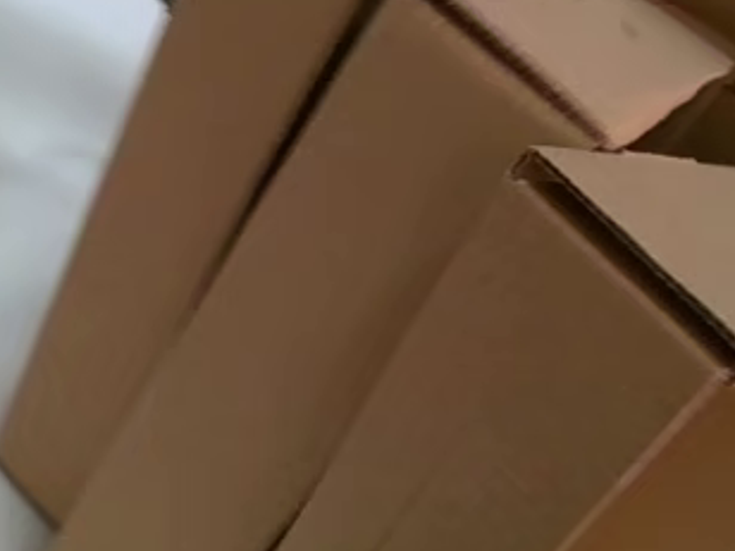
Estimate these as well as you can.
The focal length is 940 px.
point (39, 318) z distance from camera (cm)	40.3
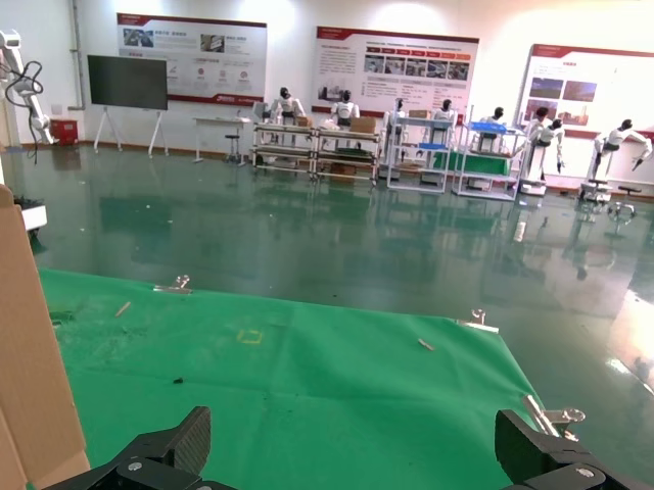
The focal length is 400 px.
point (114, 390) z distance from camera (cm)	45.1
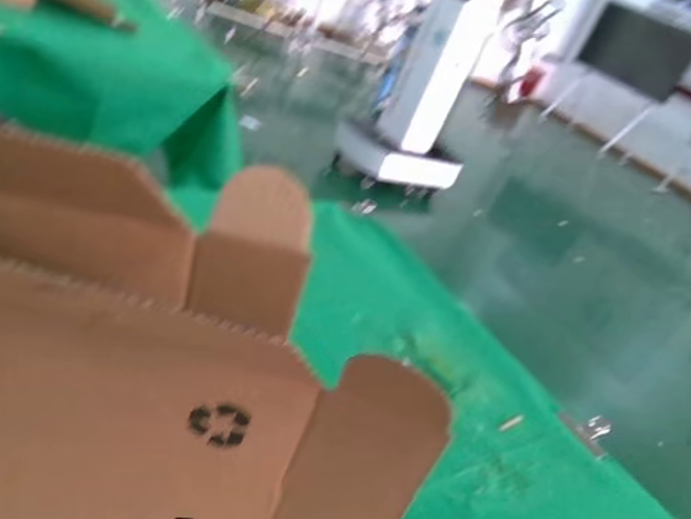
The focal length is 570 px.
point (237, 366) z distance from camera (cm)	22.6
